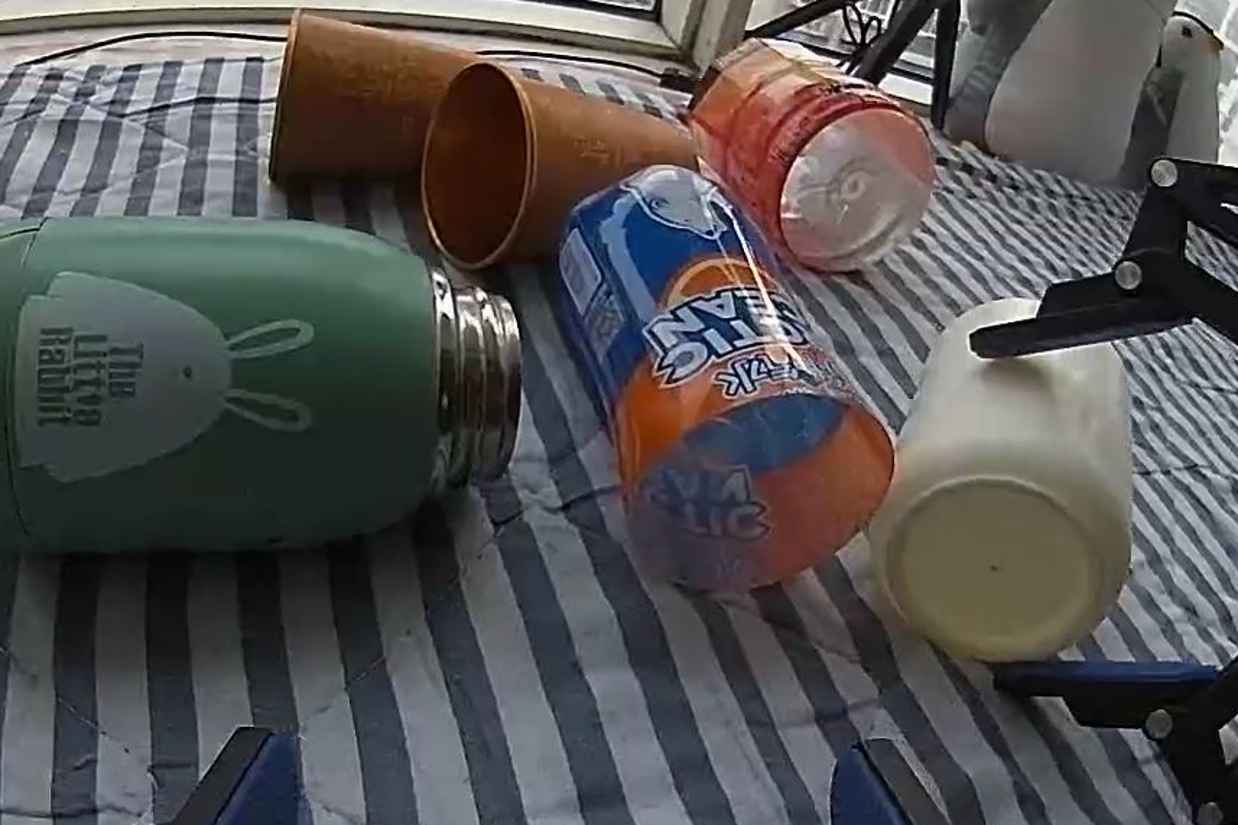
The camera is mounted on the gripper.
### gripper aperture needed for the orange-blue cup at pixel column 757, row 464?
Around 0.057 metres across.

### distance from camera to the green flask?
0.155 metres or so.

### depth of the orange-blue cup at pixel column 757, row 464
The camera is 0.198 metres from the orange-blue cup at pixel column 757, row 464.

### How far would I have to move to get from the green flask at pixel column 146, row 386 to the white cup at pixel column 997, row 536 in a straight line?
Close to 0.192 metres.

